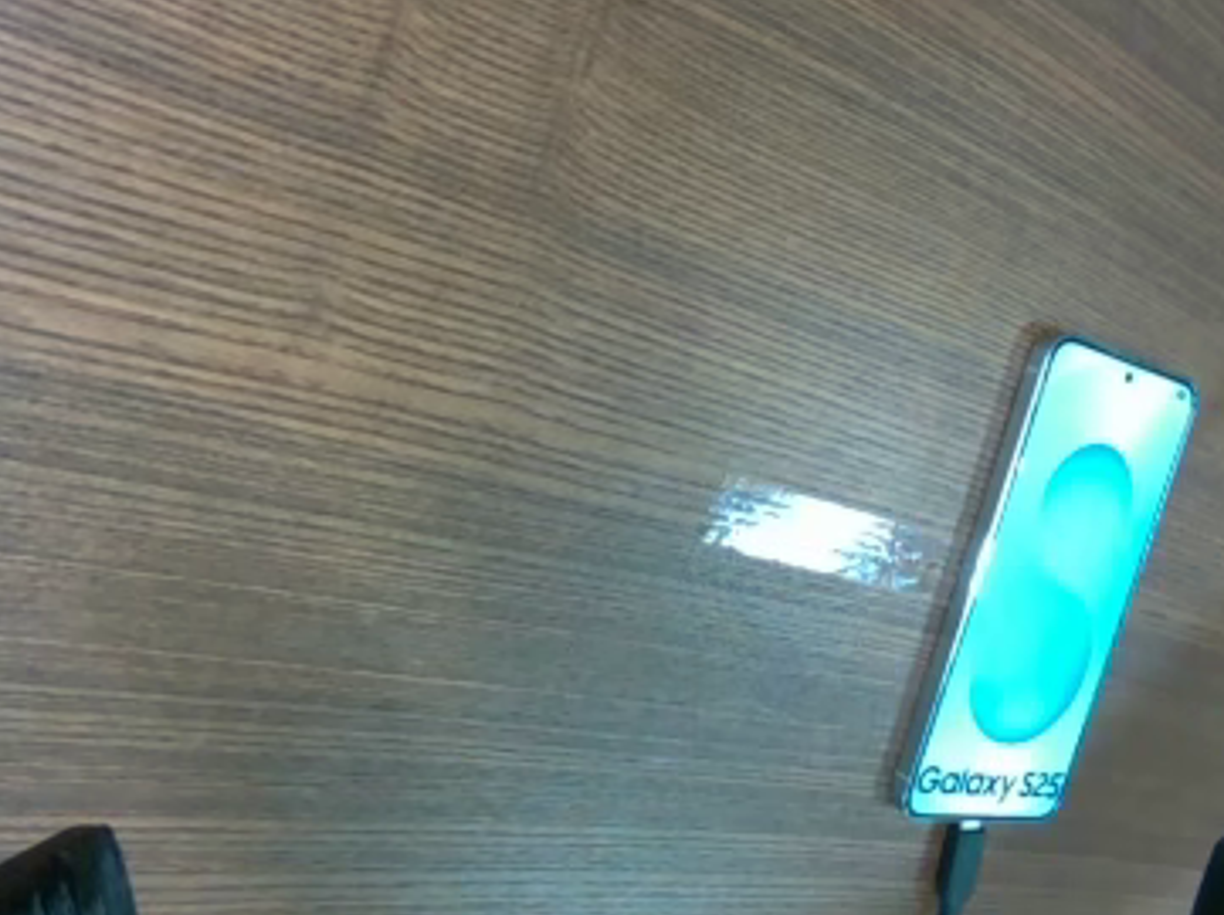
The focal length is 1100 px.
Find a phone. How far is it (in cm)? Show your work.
Position in the image: (1103, 411)
Edges: (965, 818), (1123, 356)
Apparent size = √((1123 − 965)² + (818 − 356)²) = 488 px
True size ≈ 14.3 cm
Distance = focal length × true size ÷ apparent size = 1100 × 14.3 ÷ 488 = 32.2 cm
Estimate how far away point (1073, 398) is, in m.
0.307
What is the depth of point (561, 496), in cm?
24.3
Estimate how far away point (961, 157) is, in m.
0.277
